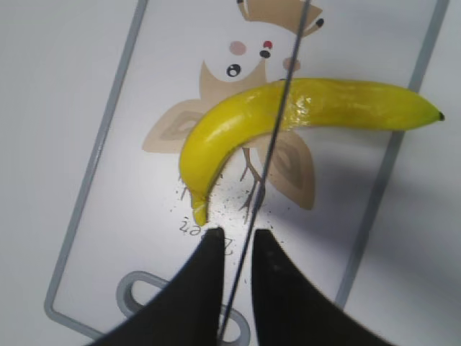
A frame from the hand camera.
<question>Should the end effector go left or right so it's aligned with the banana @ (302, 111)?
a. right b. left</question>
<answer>a</answer>
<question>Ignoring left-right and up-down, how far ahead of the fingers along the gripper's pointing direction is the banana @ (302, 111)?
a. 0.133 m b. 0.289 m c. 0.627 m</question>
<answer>a</answer>
